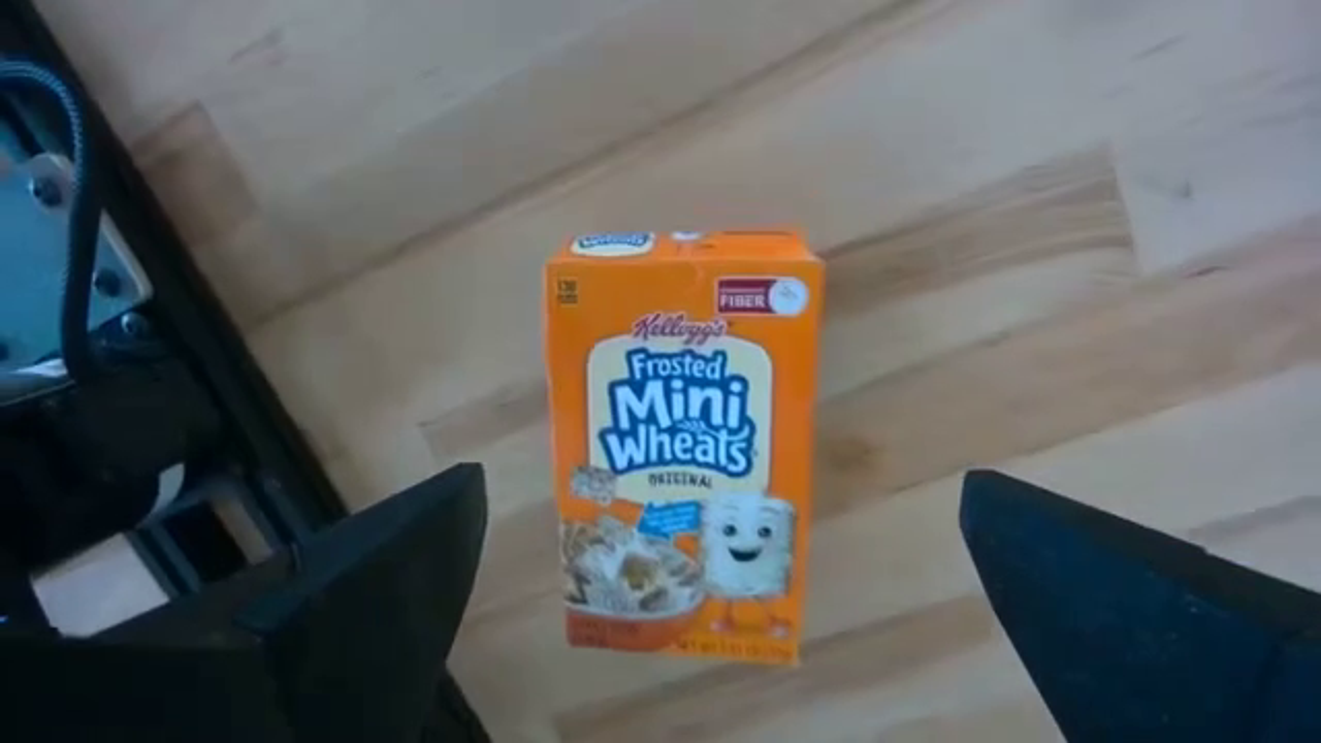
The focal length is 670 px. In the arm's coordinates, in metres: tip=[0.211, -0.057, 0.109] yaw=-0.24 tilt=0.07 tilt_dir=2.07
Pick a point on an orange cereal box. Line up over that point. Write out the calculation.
Orange cereal box: pixel (682, 446)
Spot straight below the gripper: (719, 375)
Offset right in the image ≈ -0.009 m
Offset up in the image ≈ -0.021 m
Image right, in the arm's axes = (cos(yaw), sin(yaw)) = (cos(-0.24), sin(-0.24)) = (0.971, -0.238)
Image up, in the arm's axes = (-sin(yaw), cos(yaw)) = (0.238, 0.971)
Move = offset right * image right + offset up * image up = -0.009 * (0.971, -0.238) + (-0.021) * (0.238, 0.971) = (-0.014, -0.018) m
New position = tip + move = (0.211, -0.057) + (-0.014, -0.018) = (0.197, -0.075) m
Distance to move = sqrt((-0.014)^2 + (-0.018)^2) = 0.023 m
Lined up already (within 0.02 m)? 0.023 >= 0.02, so no
